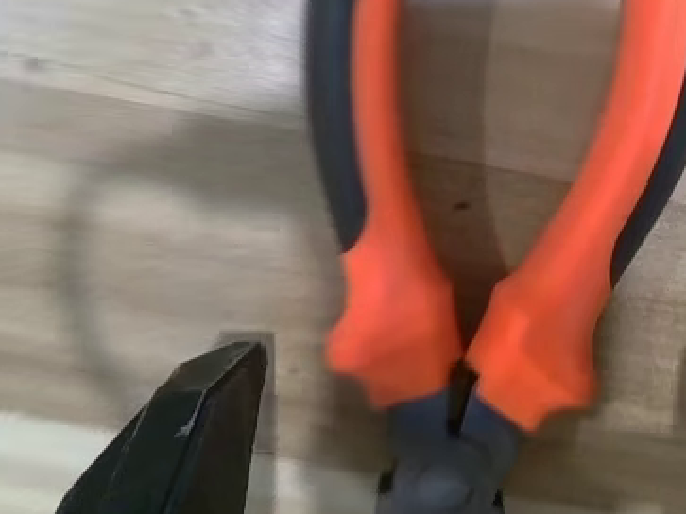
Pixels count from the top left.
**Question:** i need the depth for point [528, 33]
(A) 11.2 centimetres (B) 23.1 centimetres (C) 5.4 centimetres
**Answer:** (A) 11.2 centimetres

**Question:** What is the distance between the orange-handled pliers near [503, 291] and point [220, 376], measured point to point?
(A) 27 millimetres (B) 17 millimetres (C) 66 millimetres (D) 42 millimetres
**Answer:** (D) 42 millimetres

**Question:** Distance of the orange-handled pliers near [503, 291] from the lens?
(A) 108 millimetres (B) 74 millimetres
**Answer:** (A) 108 millimetres

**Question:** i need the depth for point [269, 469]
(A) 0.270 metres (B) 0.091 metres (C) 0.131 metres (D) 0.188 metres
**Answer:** (C) 0.131 metres

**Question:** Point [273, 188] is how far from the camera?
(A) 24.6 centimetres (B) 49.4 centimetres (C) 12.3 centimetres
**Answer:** (C) 12.3 centimetres

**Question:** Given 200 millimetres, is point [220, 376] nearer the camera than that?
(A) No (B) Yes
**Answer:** (B) Yes

